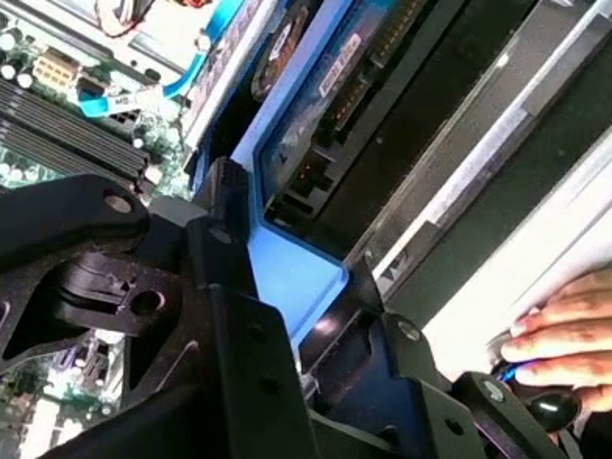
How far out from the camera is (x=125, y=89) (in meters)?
0.33

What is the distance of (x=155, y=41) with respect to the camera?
325 mm

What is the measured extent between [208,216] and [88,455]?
6.3 centimetres

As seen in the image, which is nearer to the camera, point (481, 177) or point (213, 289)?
point (213, 289)

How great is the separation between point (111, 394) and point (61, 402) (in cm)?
4.1

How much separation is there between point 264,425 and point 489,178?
0.15m

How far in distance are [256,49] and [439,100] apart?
0.267 ft

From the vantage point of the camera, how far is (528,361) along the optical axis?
44.5cm

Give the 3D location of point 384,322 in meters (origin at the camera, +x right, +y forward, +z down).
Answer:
(0.016, 0.128, 0.019)

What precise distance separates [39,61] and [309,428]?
287mm

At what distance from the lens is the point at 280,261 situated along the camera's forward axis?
13.8 cm

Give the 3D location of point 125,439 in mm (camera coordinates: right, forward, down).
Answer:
(-21, 70, 25)

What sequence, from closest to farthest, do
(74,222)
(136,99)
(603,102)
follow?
(74,222) < (603,102) < (136,99)

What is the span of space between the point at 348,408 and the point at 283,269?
3.5 cm

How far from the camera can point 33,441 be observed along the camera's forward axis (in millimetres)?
397

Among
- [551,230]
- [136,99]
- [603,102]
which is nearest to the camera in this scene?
[603,102]

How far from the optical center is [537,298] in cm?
45.3

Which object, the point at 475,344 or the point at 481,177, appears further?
the point at 475,344

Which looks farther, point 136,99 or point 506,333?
point 506,333

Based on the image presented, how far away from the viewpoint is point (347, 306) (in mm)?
139

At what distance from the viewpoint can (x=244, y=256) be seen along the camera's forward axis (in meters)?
0.11

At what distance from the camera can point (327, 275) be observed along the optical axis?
140 millimetres

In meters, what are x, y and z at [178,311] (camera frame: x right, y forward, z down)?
(-0.023, 0.110, 0.015)
